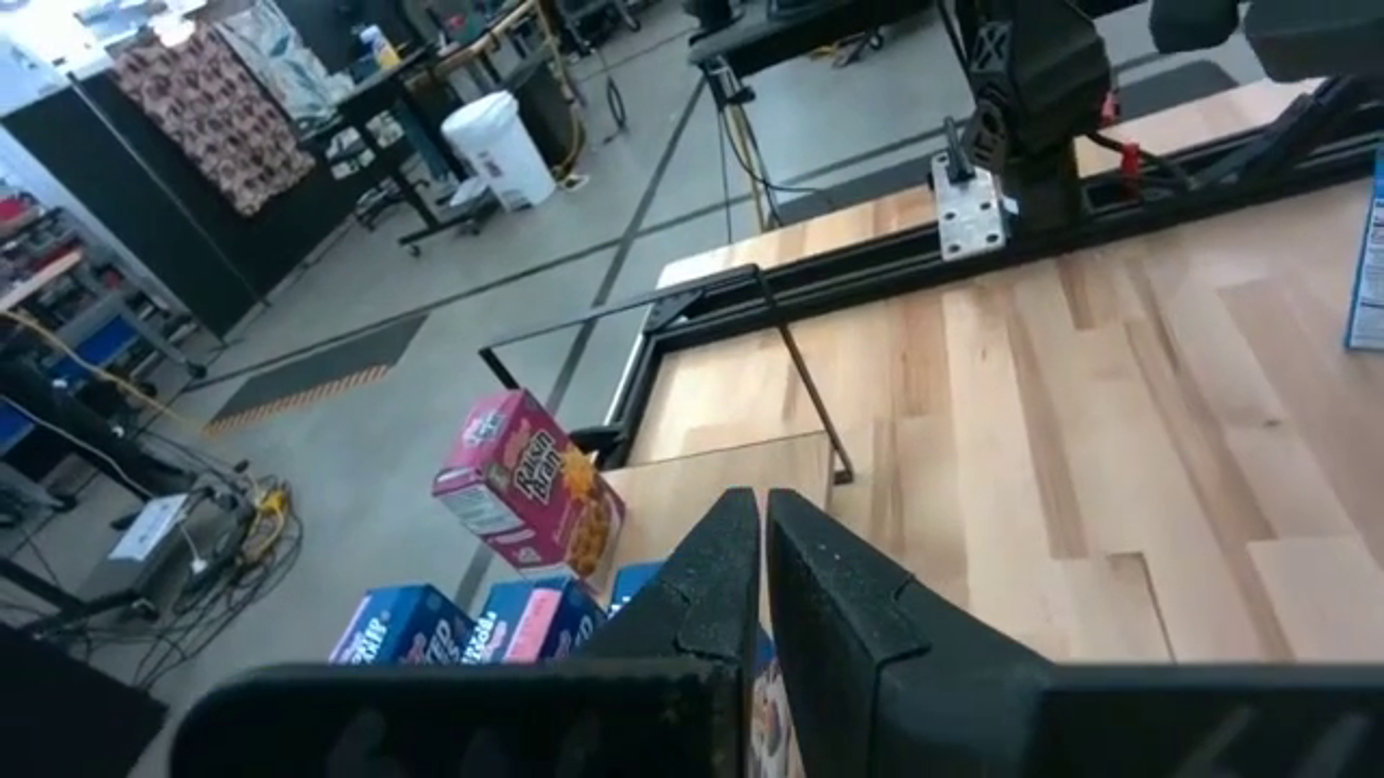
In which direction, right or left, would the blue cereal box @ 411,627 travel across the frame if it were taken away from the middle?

left

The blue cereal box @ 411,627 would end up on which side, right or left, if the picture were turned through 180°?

right

